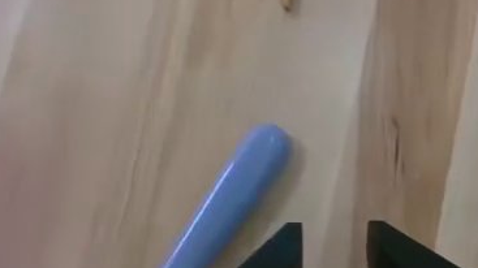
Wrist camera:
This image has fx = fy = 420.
Input: In the camera view, is neither 'the gripper is left of the blue handle' nor 'the blue handle is right of the gripper' false? Return JSON.
Output: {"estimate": "no"}
Input: If I slice the image with a vertical cut through the gripper, which piece, left or right, would not contain the blue handle? Return JSON.
Output: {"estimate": "right"}
